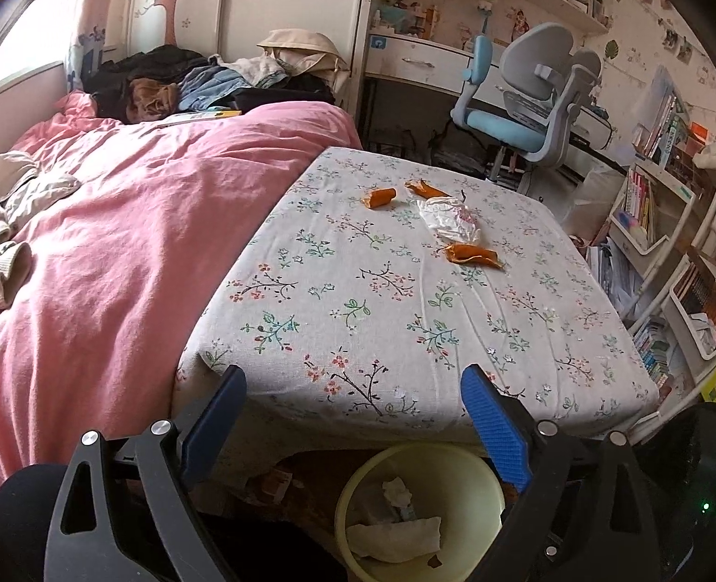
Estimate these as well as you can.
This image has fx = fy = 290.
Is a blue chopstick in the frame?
no

Estimate the camera's range to the surface at [156, 432]. (Unit: m)
Estimated at 0.063 m.

Please estimate how far the surface at [386, 299] lies from the floral-cloth table seen at [399, 313]. (Unit: m)
Don't guess: give "missing" if it isn't shown.
Roughly 0.018 m in a straight line.

